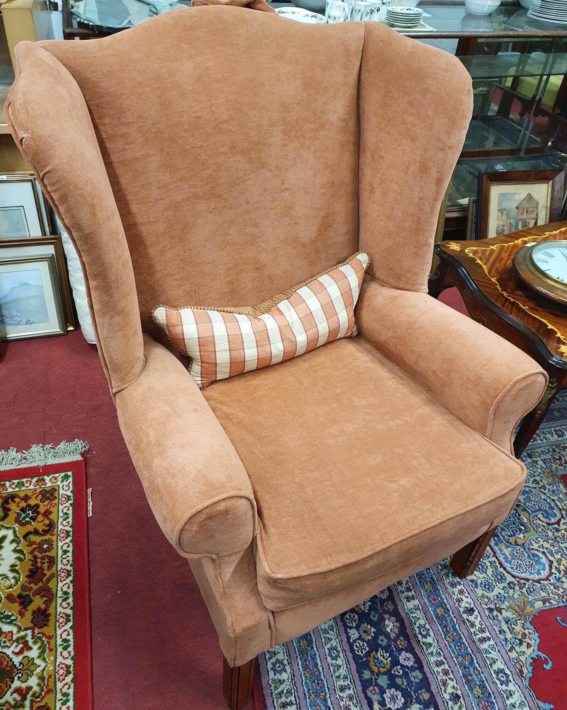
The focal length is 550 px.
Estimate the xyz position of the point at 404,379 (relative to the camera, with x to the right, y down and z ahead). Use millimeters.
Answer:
(287, 58, 1319)

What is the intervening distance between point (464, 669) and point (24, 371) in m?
1.53

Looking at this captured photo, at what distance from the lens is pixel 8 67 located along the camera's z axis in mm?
1811

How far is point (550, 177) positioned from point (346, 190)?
115 centimetres

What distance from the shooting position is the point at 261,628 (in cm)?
98

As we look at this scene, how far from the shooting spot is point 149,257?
3.92ft

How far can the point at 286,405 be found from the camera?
1221 mm

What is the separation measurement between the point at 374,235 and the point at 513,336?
43 centimetres

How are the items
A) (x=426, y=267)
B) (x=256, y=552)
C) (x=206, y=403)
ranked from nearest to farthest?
1. (x=256, y=552)
2. (x=206, y=403)
3. (x=426, y=267)

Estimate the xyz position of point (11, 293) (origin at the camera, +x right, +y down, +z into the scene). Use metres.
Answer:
(-0.91, -0.21, 1.86)

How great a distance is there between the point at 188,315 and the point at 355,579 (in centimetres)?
63

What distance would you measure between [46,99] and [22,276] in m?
1.11

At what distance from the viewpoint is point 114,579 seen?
1322mm

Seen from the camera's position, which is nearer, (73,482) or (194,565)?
(194,565)

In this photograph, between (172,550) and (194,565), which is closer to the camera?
(194,565)

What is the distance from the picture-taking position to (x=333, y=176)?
135 cm

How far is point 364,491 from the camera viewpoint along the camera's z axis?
103 cm

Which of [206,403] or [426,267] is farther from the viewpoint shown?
[426,267]

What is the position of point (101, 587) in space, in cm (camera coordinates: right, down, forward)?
(-43, 55, 130)

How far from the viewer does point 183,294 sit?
1266mm

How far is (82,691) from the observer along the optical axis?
1124 millimetres

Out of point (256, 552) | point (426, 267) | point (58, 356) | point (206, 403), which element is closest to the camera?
point (256, 552)

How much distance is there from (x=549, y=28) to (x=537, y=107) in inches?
12.6
